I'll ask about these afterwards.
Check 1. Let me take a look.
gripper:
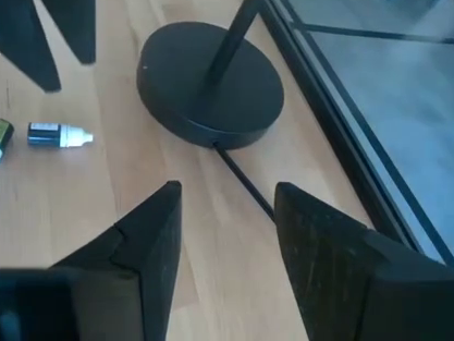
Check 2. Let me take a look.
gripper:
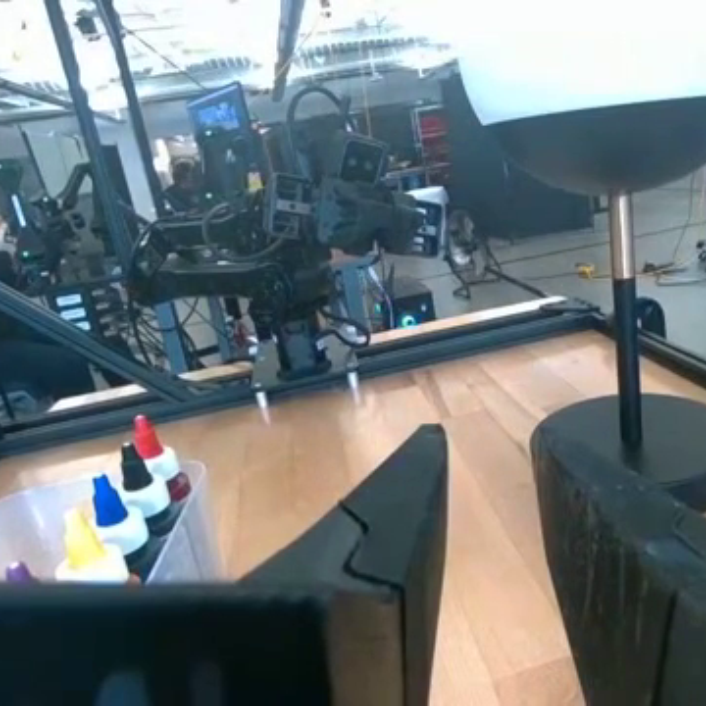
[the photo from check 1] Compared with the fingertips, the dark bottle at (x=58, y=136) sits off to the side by 113 mm left.
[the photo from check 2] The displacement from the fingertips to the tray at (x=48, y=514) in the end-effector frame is 264 mm left, 188 mm down and 254 mm forward.
